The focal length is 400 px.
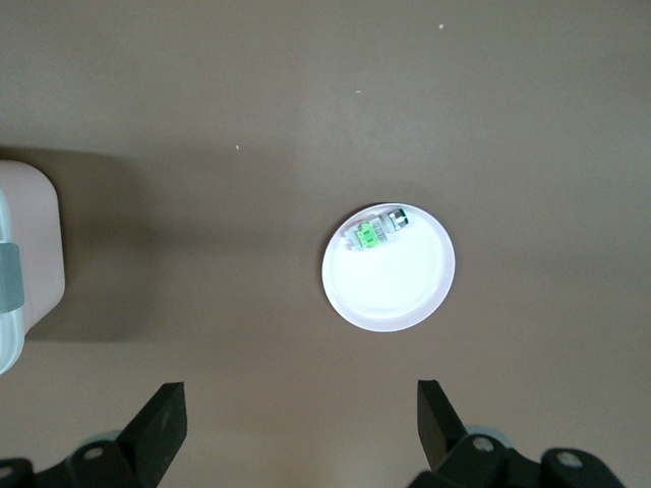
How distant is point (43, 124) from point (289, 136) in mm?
297

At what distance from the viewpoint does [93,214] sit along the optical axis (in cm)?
50.3

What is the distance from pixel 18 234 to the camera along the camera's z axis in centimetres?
39.0

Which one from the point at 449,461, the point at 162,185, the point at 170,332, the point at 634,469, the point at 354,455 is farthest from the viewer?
the point at 634,469

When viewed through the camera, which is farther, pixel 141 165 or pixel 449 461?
pixel 141 165

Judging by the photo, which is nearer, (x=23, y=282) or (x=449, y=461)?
(x=449, y=461)

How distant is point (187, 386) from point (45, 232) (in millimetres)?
283

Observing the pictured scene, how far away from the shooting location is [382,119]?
50.4 cm

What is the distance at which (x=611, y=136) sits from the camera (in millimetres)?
535

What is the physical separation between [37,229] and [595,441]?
34.93 inches

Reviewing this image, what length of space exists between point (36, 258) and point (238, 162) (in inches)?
9.90

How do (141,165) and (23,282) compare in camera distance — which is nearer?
(23,282)

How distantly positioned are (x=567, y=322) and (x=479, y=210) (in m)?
0.237

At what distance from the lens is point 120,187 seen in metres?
0.497

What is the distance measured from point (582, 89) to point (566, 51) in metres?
0.055

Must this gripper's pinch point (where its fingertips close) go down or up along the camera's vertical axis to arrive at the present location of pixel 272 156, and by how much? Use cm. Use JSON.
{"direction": "up", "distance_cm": 17.4}

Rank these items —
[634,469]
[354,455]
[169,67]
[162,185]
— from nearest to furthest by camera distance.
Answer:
[169,67]
[162,185]
[354,455]
[634,469]

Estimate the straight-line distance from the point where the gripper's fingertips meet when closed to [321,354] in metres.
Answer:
0.429

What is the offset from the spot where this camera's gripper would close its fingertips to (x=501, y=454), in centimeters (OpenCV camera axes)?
(5.5, -0.6, -6.4)

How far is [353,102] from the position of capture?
495 mm

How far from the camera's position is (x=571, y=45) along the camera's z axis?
50.1 cm

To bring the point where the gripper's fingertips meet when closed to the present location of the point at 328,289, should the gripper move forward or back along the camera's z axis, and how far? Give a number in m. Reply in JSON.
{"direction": "forward", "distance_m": 0.376}

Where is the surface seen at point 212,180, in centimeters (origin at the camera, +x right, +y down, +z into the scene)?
(-14.8, -8.4, 50.5)

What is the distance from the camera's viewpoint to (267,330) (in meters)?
0.564

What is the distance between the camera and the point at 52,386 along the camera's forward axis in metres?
0.558

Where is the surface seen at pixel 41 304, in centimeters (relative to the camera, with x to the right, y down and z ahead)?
(-33.4, 6.9, 45.4)

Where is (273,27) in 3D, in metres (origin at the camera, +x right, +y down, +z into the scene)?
(-0.065, -0.260, 0.466)
